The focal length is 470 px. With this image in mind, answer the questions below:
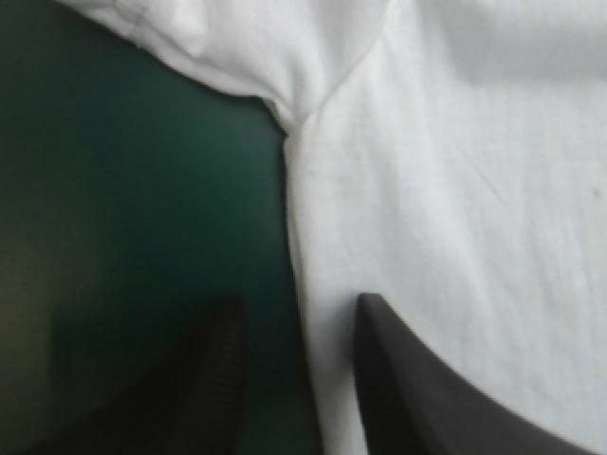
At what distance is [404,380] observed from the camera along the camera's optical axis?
0.078 metres

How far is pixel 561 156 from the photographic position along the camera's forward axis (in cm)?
12.4

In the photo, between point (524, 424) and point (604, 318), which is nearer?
point (524, 424)

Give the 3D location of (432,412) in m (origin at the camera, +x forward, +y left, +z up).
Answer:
(0.068, -0.019, -0.030)

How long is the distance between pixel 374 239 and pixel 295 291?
0.024 m

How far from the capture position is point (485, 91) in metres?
0.122

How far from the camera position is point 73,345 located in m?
0.113

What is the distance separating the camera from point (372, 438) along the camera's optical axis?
99mm

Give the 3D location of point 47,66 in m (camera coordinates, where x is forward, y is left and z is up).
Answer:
(0.108, 0.057, 0.031)

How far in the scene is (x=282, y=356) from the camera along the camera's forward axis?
121 millimetres

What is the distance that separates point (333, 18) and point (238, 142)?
3.7 cm

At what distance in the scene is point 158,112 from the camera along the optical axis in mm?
112

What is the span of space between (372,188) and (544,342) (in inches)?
2.42

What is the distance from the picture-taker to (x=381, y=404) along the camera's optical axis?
8.9cm

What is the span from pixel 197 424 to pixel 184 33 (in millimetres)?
81

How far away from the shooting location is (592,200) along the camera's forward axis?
0.124 metres

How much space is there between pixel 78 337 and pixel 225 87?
7.0 centimetres

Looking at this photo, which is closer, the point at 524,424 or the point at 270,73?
the point at 524,424

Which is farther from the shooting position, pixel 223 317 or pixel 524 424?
pixel 223 317

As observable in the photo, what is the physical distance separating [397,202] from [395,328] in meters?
0.033

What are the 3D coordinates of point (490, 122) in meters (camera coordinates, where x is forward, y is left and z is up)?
(0.123, -0.050, 0.021)
